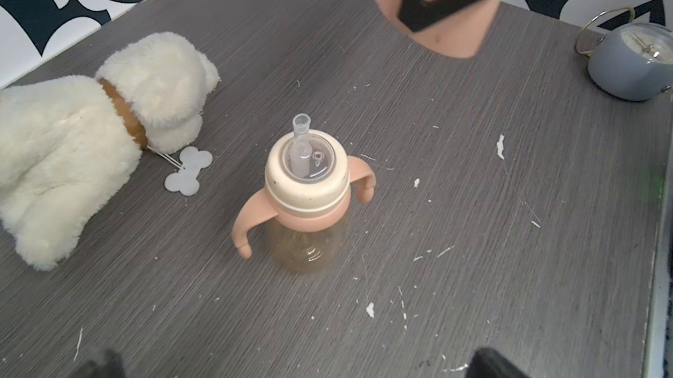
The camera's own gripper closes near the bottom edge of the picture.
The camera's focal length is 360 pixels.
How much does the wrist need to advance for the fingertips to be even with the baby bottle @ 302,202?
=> Roughly 13.7 centimetres
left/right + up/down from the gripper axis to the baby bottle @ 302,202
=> Right by 0.9 centimetres, then down by 3.7 centimetres
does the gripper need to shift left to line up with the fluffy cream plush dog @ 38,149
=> Yep
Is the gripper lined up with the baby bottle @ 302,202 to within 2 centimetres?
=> Nope
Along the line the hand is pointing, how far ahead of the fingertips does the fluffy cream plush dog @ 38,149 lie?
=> Roughly 19.5 centimetres
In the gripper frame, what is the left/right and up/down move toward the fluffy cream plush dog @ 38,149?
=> Left by 19.6 centimetres, then down by 2.7 centimetres
